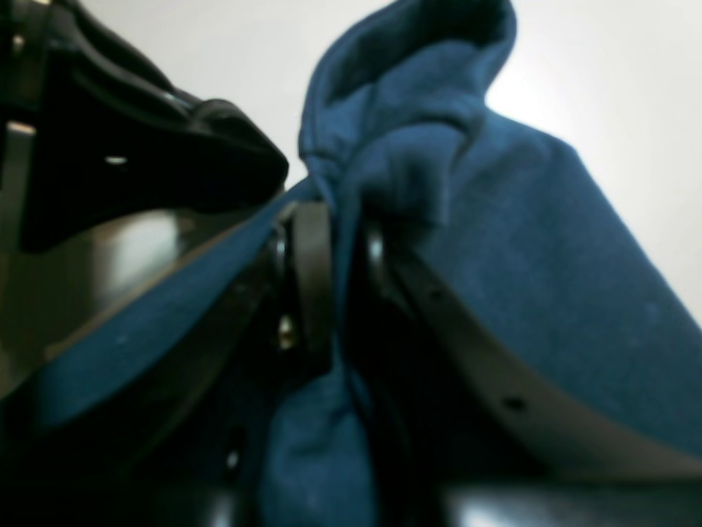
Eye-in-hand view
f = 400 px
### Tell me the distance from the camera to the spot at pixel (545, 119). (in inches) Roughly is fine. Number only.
7

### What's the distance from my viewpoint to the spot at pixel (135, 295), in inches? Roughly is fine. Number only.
6

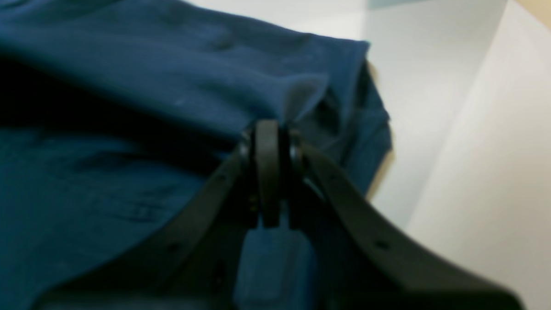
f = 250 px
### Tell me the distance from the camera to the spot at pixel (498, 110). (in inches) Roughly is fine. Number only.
9

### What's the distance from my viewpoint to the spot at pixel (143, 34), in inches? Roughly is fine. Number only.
6

